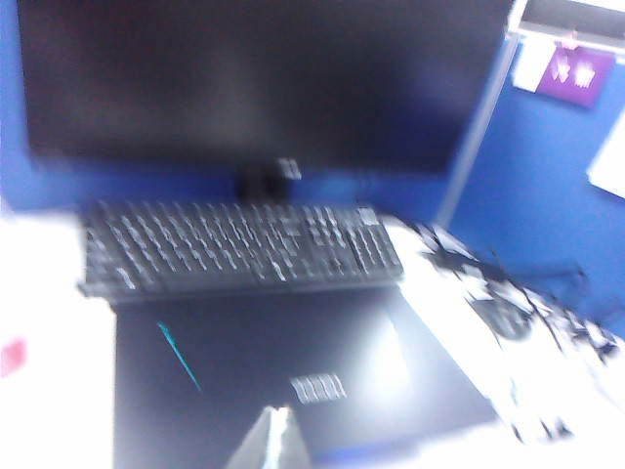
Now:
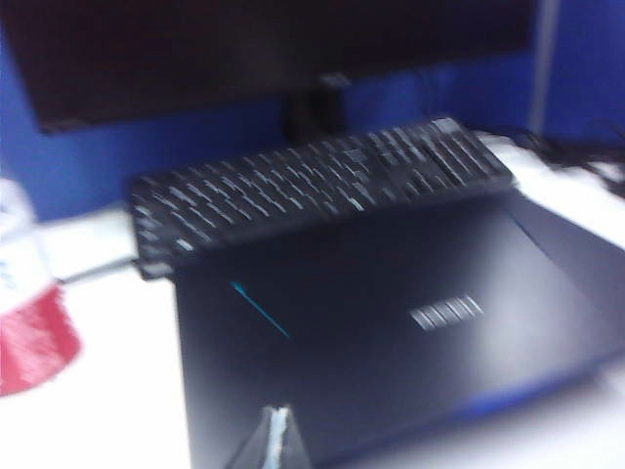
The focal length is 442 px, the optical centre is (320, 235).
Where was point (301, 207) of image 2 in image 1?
[234, 267]
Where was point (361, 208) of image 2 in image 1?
[283, 278]
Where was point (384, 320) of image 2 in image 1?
[274, 386]
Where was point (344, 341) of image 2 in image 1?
[241, 397]
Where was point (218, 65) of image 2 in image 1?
[192, 139]
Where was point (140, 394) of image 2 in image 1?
[75, 411]
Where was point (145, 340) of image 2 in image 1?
[83, 364]
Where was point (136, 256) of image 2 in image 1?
[83, 281]
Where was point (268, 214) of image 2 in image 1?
[206, 268]
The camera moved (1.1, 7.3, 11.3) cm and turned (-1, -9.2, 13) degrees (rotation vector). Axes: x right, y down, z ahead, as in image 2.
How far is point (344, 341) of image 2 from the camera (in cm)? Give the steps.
In image 1: (241, 397)
Lens distortion: small
With the camera's turn undone = (241, 397) rotated by (1, 9.2, -13) degrees = (349, 392)
Disparity in y = 392 - 341 = 51 px
Pixels from centre = 392 - 235 = 157 px
Depth = (focal length · move down - pixels from centre · move ahead) / disparity = (442 · 7.3 - 157 · 11.3) / 51 = (3226.6 - 1774.1) / 51 = 1452.5 / 51 = 28.5 cm
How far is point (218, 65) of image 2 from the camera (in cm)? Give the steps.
In image 1: (192, 139)
Lens distortion: small
With the camera's turn undone = (192, 139) rotated by (1, 9.2, -13) degrees = (247, 157)
Disparity in y = 157 - 65 = 92 px
Pixels from centre = 157 - 235 = -78 px
Depth = (focal length · move down - pixels from centre · move ahead) / disparity = (442 · 7.3 - (-78) · 11.3) / 92 = (3226.6 - (-881.4)) / 92 = 4108 / 92 = 44.7 cm
